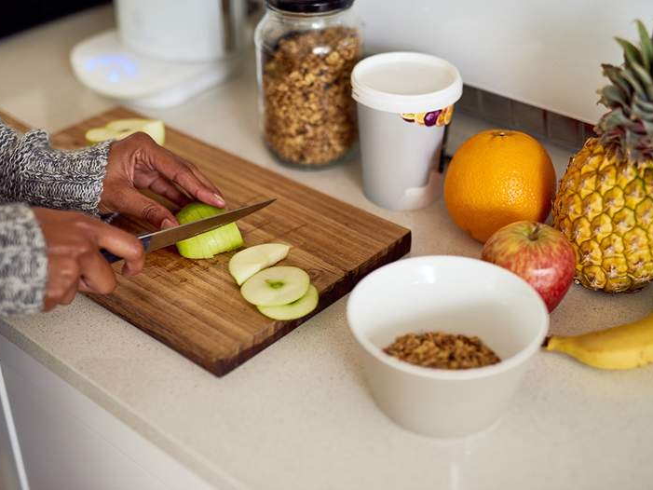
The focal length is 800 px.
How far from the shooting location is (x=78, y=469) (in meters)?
0.91

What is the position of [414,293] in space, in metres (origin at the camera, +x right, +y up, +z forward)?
(0.08, -0.05, 0.76)

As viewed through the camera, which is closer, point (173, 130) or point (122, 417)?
point (122, 417)

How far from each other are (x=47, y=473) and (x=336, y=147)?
54cm

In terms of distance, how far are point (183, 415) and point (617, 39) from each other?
51cm

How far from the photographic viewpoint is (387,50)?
3.59 ft

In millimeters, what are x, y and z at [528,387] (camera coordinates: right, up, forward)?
(189, -133, 748)

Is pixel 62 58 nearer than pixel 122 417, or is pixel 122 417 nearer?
pixel 122 417

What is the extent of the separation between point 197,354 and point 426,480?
0.24 m

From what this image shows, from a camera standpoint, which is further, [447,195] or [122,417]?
[447,195]

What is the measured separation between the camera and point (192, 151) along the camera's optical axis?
42.9 inches

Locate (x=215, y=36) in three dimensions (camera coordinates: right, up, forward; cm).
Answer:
(-17, 32, 125)

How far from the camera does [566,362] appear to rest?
2.54 feet

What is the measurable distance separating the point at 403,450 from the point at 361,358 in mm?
87

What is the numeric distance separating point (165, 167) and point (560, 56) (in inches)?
19.1

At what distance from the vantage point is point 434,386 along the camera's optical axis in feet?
2.12

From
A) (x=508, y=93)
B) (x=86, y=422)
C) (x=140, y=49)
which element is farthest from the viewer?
(x=140, y=49)

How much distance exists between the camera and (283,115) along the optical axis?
1033 mm

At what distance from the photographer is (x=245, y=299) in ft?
2.69

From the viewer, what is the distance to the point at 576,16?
917 mm

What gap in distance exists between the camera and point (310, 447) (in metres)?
0.69

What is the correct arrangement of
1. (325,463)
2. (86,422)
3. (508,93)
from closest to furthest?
(325,463), (86,422), (508,93)

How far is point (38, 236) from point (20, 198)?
289 millimetres
